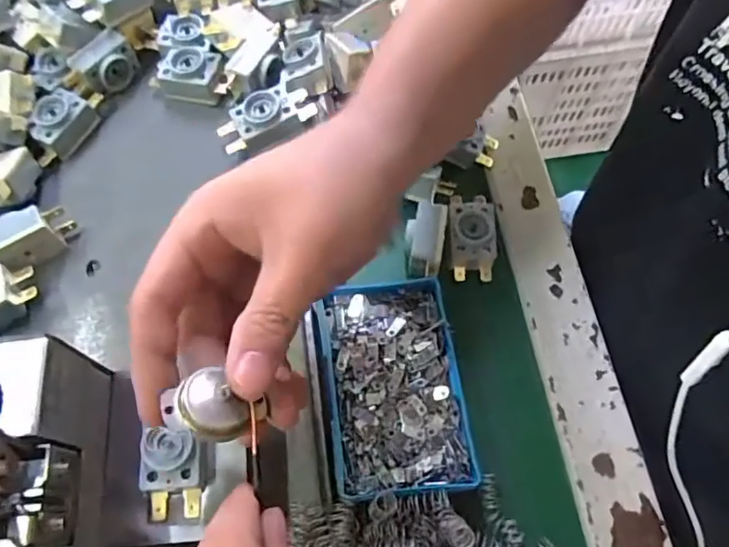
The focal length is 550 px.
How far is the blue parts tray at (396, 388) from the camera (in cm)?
29.4
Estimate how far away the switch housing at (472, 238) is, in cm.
33.2
